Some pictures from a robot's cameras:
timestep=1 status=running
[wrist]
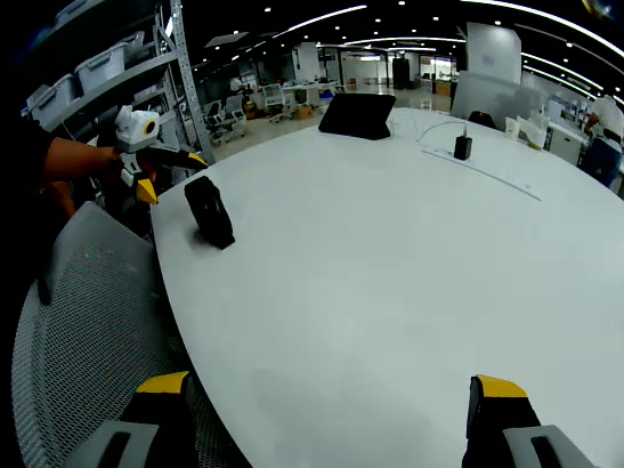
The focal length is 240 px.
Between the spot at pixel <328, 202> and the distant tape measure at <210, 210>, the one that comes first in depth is the distant tape measure at <210, 210>.
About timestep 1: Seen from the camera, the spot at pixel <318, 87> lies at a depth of 156 inches.
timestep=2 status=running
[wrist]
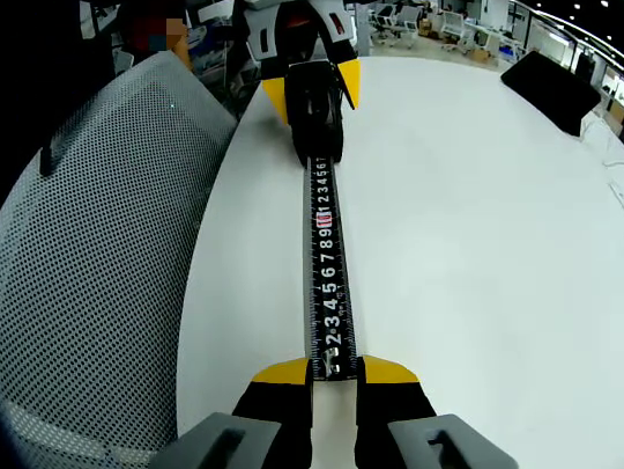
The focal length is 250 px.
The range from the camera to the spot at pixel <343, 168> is 8 inches.
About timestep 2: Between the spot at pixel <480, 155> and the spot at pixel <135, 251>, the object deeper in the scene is the spot at pixel <480, 155>.
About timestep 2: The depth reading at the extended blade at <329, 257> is 6 inches.
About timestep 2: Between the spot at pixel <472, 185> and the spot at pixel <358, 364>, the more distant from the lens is the spot at pixel <472, 185>.
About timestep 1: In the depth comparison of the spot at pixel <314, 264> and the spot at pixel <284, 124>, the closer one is the spot at pixel <314, 264>.
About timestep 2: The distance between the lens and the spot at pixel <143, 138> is 7 inches.
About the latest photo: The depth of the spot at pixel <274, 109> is 12 inches.
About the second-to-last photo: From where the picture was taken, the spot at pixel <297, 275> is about 10 inches away.
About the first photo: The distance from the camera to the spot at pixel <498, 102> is 30 inches.
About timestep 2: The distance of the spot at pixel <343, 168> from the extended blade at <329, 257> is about 4 inches.
